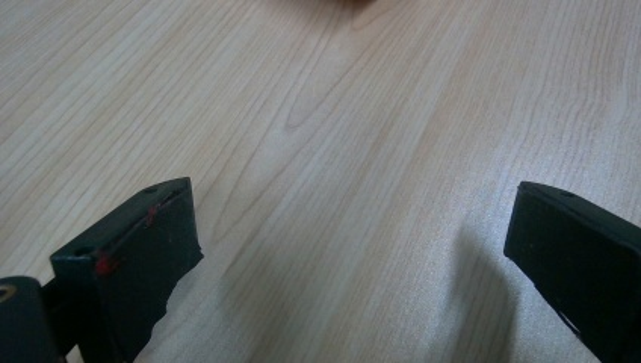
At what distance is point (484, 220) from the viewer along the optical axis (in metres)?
0.108

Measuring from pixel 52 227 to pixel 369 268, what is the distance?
0.115 metres

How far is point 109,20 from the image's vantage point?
6.60 inches

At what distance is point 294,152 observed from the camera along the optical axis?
0.125 metres

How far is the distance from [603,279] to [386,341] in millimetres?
56

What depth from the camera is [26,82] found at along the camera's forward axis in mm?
153

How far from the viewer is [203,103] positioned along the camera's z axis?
0.455ft

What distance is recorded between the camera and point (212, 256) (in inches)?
4.34

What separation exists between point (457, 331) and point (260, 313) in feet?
0.193

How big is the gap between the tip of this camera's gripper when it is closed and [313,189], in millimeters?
14

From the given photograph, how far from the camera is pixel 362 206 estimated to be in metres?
0.113

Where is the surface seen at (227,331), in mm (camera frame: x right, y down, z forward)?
(-28, 46, 100)

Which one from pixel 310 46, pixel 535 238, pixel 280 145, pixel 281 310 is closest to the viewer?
pixel 535 238

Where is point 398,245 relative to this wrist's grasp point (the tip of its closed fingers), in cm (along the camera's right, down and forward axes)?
(1.6, 1.3, -0.7)

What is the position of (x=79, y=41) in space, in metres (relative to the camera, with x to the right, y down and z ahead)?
(-0.121, -0.070, 0.163)

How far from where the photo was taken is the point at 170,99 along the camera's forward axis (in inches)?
5.56

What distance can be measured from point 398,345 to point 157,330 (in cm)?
7.3

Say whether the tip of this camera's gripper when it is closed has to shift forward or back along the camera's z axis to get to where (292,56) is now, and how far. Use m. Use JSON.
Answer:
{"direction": "forward", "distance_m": 0.033}

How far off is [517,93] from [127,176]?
0.511 ft

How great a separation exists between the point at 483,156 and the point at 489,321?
0.056 metres

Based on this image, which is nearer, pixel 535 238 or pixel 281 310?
pixel 535 238

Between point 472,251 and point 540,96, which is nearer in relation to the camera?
point 472,251

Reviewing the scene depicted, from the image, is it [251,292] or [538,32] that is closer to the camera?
[251,292]

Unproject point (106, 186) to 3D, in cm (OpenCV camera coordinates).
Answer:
(-8.2, 0.2, 12.5)

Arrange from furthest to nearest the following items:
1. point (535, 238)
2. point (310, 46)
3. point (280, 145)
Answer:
point (310, 46) > point (280, 145) > point (535, 238)

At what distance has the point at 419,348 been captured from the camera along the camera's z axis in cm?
9.4

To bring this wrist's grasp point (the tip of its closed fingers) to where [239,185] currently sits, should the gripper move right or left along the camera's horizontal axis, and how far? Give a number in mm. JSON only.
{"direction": "left", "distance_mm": 39}
